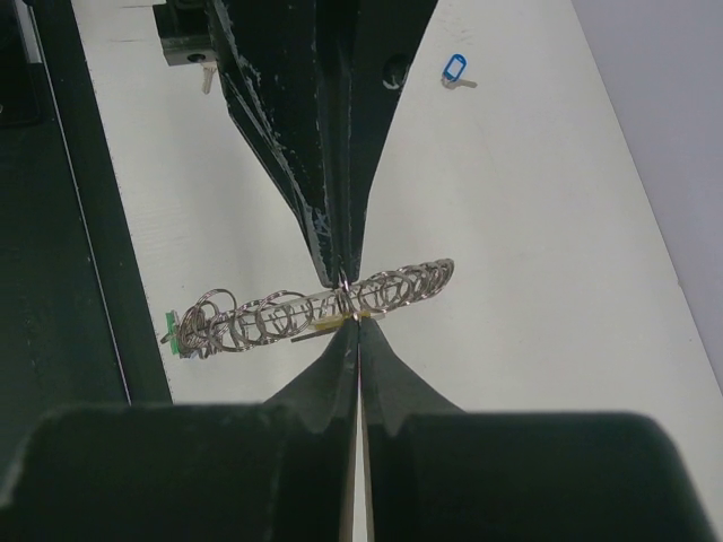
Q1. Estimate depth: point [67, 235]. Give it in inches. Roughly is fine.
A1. Approximately 16 in

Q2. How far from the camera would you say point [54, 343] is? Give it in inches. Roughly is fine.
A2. Approximately 15 in

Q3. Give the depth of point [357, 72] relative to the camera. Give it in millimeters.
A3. Approximately 112 mm

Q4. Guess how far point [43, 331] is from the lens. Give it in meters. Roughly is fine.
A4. Approximately 0.39 m

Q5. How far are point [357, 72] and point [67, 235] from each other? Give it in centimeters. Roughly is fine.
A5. Approximately 41 cm

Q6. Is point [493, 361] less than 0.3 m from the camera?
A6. Nope

